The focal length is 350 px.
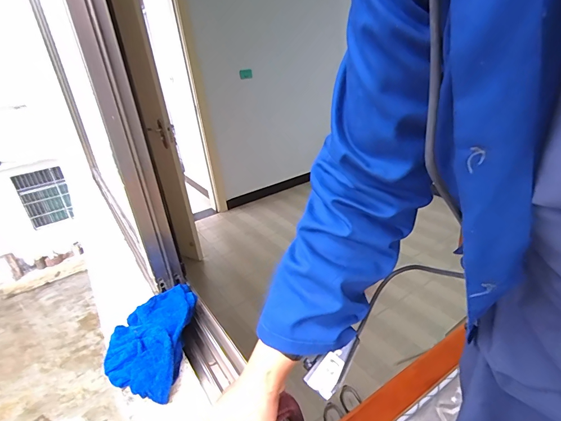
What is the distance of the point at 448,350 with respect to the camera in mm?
1079

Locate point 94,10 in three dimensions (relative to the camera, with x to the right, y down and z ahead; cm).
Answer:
(-25.4, -27.2, 48.0)

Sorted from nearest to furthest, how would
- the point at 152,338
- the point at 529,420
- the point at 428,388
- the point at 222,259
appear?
the point at 529,420
the point at 152,338
the point at 428,388
the point at 222,259

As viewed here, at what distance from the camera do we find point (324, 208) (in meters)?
0.343

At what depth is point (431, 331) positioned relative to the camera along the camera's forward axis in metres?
1.619

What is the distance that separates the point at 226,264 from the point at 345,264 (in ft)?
7.397

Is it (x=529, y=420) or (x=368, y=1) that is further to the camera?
(x=529, y=420)

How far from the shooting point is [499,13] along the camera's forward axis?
152 mm

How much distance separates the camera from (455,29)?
166mm

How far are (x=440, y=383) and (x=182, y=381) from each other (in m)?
0.837

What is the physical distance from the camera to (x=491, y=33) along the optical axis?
0.157 m

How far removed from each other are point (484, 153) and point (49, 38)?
1.302 metres

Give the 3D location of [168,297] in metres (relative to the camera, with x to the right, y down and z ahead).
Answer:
(-0.199, 0.154, 0.623)

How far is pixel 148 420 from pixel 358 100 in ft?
1.592

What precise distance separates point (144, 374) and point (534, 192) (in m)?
0.507

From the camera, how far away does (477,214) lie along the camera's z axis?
0.209 metres

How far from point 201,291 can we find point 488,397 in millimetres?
1993

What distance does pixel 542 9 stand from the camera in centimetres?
14.2

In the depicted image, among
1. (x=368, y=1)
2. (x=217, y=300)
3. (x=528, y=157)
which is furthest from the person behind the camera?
(x=217, y=300)

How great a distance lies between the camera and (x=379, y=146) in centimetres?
27.6

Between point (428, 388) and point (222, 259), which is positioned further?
point (222, 259)

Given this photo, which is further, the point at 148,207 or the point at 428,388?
the point at 428,388

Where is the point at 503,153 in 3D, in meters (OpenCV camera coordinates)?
(0.115, -0.029, 0.181)
